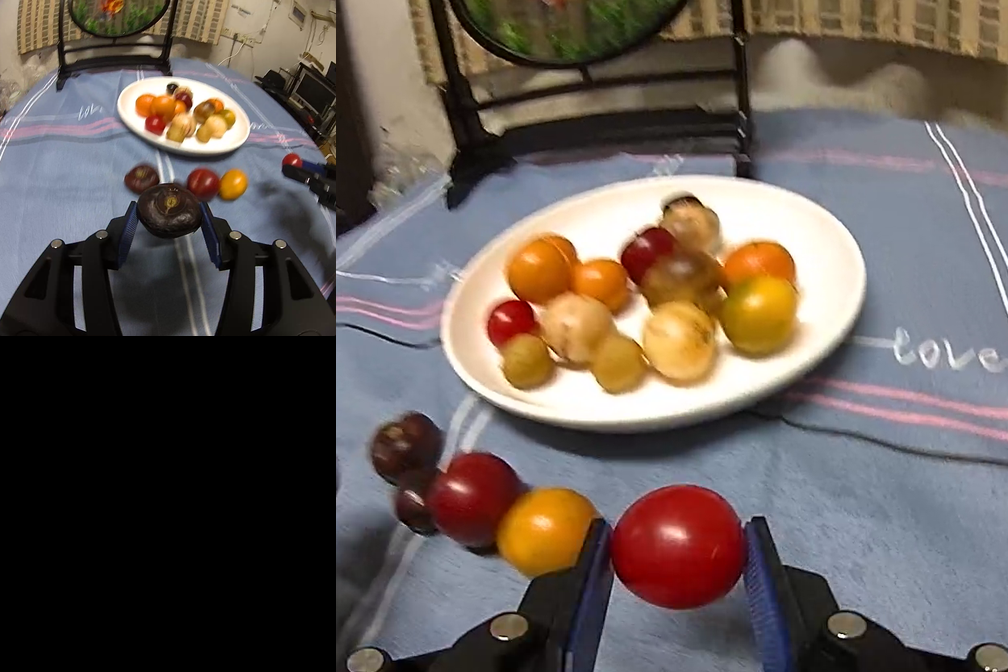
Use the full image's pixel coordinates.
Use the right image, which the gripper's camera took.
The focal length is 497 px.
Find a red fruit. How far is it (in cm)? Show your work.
Location: (677, 545)
Edge pixels: (611, 547), (745, 547)
Size in pixels = 745 - 611 = 134 px
Actual size ≈ 3.1 cm
Depth = focal length · actual size / size in pixels = 497 · 3.1 / 134 = 11.5 cm
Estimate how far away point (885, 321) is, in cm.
27.0
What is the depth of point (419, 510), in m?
0.200
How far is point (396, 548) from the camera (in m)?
0.205
